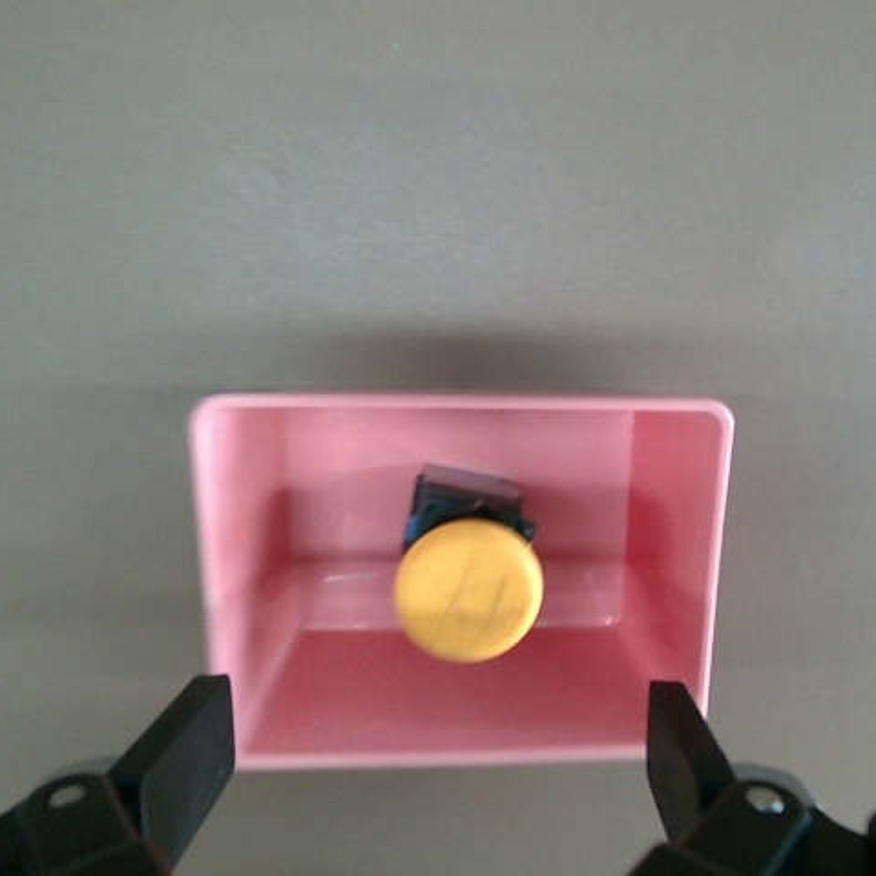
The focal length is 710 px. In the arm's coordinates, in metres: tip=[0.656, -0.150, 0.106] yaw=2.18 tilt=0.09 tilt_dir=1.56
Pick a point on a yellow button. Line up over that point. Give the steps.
Yellow button: pixel (471, 590)
Spot straight below the gripper: (445, 654)
Error right in the image: about 0.008 m
Error up in the image: about 0.018 m
Image right, in the arm's axes = (cos(yaw), sin(yaw)) = (cos(2.18), sin(2.18)) = (-0.572, 0.820)
Image up, in the arm's axes = (-sin(yaw), cos(yaw)) = (-0.820, -0.572)
Move = error right * image right + error up * image up = 0.008 * (-0.572, 0.820) + 0.018 * (-0.820, -0.572) = (-0.019, -0.004) m
Target = tip + move = (0.656, -0.150) + (-0.019, -0.004) = (0.637, -0.154) m
Distance to move = sqrt((-0.019)^2 + (-0.004)^2) = 0.019 m
Already lined up (within 0.02 m)? 0.019 < 0.02, so yes
